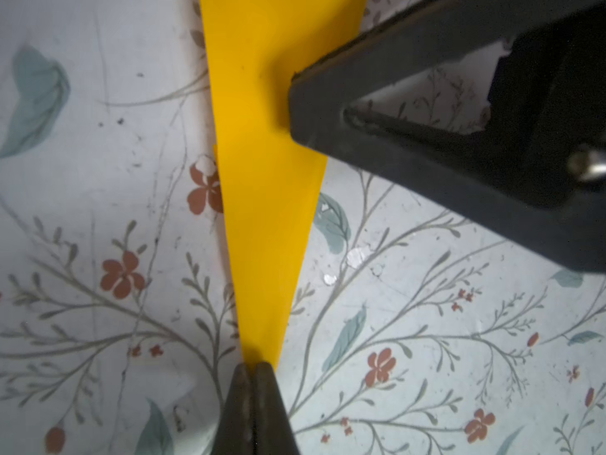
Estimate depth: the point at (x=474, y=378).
150mm
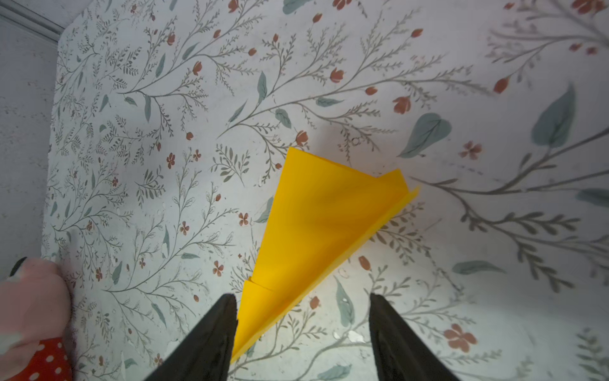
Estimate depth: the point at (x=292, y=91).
186mm
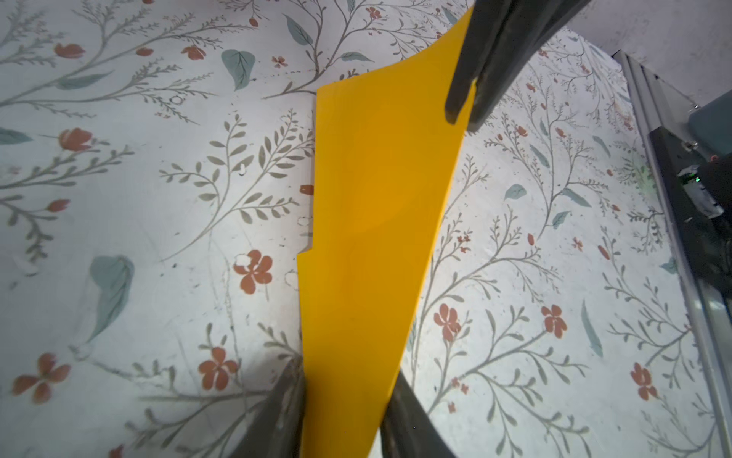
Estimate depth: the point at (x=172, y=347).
92mm
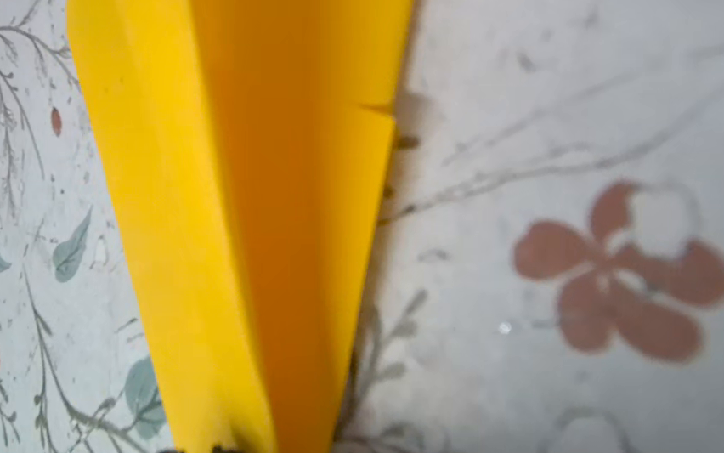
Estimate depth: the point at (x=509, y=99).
70mm
